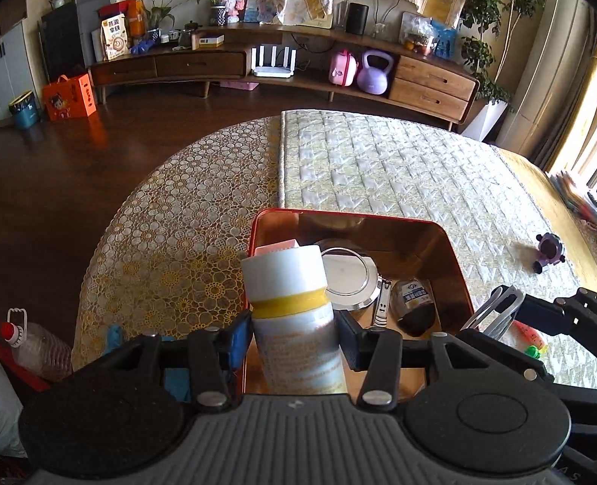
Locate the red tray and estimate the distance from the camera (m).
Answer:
(454,260), 0.226 m

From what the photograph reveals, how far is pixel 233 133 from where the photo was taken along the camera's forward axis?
43.1cm

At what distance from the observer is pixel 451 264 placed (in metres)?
0.232

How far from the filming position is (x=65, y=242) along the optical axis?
82.7 centimetres

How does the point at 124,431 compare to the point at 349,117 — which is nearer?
the point at 124,431

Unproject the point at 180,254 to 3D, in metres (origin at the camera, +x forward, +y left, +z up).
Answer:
(0.278, 0.123, -0.012)

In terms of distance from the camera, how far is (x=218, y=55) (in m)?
1.295

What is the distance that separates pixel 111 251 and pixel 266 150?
0.259 m

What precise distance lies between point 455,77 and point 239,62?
1230mm

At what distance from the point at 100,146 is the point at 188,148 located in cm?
126.9

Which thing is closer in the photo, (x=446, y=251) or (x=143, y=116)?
(x=446, y=251)

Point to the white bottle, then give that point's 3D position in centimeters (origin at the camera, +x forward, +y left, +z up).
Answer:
(293, 298), at (12.4, 0.2, -2.5)

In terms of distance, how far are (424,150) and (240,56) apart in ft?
4.360

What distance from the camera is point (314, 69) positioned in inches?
61.71

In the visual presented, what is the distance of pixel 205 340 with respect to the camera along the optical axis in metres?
0.090

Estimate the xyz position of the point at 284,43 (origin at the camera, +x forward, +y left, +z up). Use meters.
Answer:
(1.399, 0.080, 1.197)

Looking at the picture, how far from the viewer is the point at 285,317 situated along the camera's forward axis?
0.122m

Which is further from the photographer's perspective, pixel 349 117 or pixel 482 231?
pixel 349 117

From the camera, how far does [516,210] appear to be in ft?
1.311
